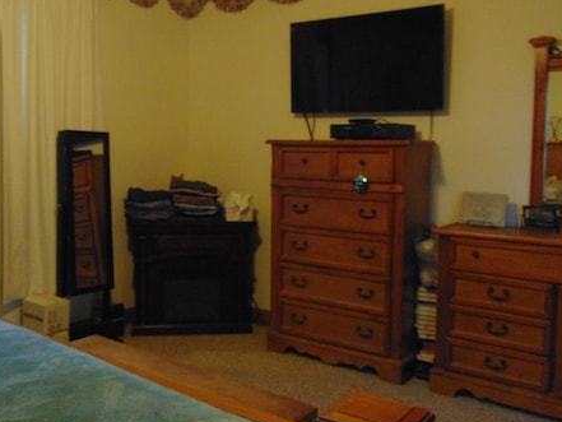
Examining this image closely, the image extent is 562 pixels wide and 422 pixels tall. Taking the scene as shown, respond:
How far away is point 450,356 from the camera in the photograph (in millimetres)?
3098

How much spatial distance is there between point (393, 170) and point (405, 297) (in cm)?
71

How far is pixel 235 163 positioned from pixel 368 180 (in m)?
1.39

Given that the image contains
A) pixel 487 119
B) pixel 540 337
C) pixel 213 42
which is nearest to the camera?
pixel 540 337

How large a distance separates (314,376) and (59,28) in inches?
101

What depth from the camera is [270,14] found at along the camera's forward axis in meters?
4.05

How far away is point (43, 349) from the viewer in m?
1.49

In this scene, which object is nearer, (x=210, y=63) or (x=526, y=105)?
(x=526, y=105)

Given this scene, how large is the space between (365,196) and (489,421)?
49.2 inches

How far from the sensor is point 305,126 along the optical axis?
3.98m

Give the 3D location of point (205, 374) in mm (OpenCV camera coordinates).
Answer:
(-252, 541, 1926)

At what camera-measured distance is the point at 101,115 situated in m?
3.72

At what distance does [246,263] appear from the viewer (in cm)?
397

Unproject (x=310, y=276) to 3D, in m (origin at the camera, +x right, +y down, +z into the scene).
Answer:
(0.17, 0.39, 3.48)

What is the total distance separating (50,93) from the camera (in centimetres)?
336

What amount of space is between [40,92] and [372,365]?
2498 mm

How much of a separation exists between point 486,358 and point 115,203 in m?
2.53

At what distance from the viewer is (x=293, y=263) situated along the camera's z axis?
3.53 m

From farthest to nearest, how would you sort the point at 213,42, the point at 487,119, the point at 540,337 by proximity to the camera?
the point at 213,42, the point at 487,119, the point at 540,337

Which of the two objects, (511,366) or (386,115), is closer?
(511,366)

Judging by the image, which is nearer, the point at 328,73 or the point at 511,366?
the point at 511,366

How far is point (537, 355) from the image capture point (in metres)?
2.88

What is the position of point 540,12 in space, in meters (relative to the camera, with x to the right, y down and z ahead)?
(1.41, -1.08, 3.18)
